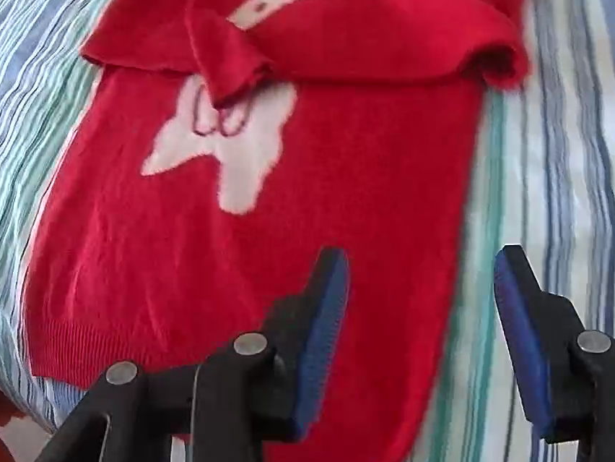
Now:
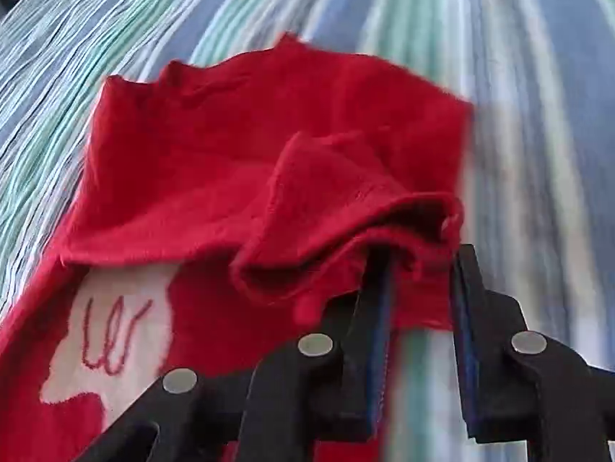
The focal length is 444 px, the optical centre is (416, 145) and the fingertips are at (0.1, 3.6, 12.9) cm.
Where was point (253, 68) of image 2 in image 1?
out of view
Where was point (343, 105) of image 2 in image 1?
out of view
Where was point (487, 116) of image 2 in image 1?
out of view
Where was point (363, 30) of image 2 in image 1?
out of view
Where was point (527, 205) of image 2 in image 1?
[570, 27]
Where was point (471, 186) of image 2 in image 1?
[532, 10]
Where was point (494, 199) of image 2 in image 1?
[547, 20]
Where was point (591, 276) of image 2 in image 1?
[613, 74]
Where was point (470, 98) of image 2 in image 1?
out of view
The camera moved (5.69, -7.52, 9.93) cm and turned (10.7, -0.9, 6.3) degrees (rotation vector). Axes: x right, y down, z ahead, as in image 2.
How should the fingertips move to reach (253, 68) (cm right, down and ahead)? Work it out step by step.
In image 1: out of view, so can't triangulate
Depth by eye ≈ 32.7 cm
Right of the camera ≈ -12.7 cm
Down from the camera ≈ -6.0 cm
Offset = (right, down, depth) - fingertips = (-12.7, -6.0, 32.7) - (0.1, 3.6, 12.9) = (-12.8, -9.6, 19.8) cm
Is that point where the fingertips would close? no
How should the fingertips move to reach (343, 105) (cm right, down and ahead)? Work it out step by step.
In image 1: out of view, so can't triangulate
Depth by eye ≈ 28.1 cm
Right of the camera = (x - centre x) * depth / focal length = (343 - 416) * 28.1 / 444 = -4.6 cm
Down from the camera = (y - centre y) * depth / focal length = (105 - 145) * 28.1 / 444 = -2.5 cm
Offset = (right, down, depth) - fingertips = (-4.6, -2.5, 28.1) - (0.1, 3.6, 12.9) = (-4.7, -6.1, 15.2) cm
Is that point where the fingertips would close? no
